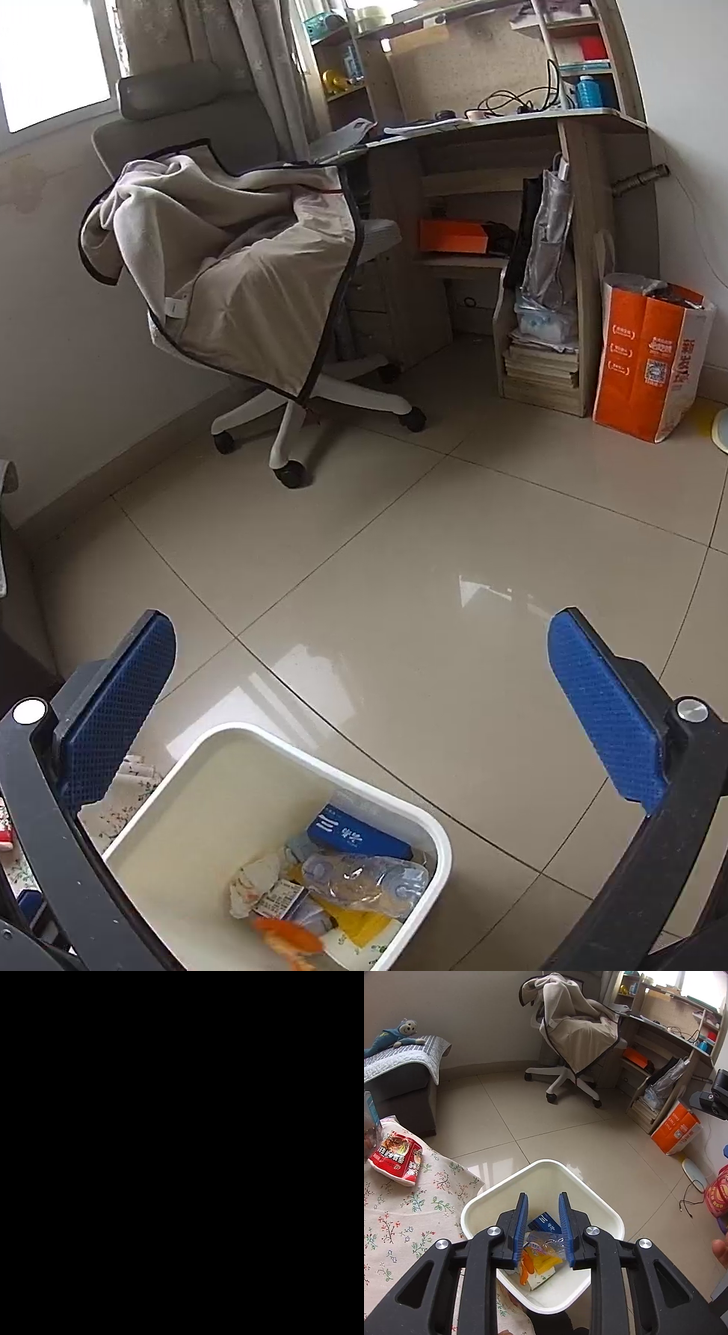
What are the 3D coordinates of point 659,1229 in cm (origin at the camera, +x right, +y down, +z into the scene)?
(48.9, 32.3, 57.0)

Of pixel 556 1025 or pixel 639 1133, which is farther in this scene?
pixel 639 1133

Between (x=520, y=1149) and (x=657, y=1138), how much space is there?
35.01 inches

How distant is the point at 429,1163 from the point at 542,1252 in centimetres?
32.3

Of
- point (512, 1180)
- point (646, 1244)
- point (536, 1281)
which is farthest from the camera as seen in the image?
point (536, 1281)

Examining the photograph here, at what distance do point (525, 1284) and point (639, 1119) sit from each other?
1.17 m

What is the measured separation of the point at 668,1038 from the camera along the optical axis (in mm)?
849

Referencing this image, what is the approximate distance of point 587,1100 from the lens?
1.14 meters

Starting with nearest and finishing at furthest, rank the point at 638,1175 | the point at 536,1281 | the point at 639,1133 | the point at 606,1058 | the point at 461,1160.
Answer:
the point at 536,1281 < the point at 461,1160 < the point at 638,1175 < the point at 639,1133 < the point at 606,1058

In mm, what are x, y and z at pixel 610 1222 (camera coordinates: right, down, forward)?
(122, 130, 291)

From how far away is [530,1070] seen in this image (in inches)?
44.99

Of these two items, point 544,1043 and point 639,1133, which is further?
point 544,1043

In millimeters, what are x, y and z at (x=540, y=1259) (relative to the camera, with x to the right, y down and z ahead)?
(-13, 267, 377)

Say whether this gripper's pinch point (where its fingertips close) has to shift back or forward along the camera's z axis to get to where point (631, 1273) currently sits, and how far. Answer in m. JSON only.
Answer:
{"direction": "back", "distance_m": 0.072}

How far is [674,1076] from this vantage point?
2.347ft

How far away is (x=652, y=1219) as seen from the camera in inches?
23.66

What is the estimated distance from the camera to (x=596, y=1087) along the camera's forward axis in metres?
1.35

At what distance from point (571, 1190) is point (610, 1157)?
531 mm

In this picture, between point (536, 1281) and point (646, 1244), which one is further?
point (536, 1281)

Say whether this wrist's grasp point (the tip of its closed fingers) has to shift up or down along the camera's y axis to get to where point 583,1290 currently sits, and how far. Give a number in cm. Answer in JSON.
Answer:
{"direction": "down", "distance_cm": 15.8}

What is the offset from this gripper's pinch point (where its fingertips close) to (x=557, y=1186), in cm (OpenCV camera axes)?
(2.7, 3.5, 23.5)

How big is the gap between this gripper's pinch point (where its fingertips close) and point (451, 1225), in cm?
18.2

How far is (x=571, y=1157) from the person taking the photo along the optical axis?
29.24 inches

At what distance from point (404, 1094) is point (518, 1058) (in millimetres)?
980

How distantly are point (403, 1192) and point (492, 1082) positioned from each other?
1.00 metres

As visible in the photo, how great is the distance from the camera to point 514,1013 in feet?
2.96

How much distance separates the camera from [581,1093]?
47.19 inches
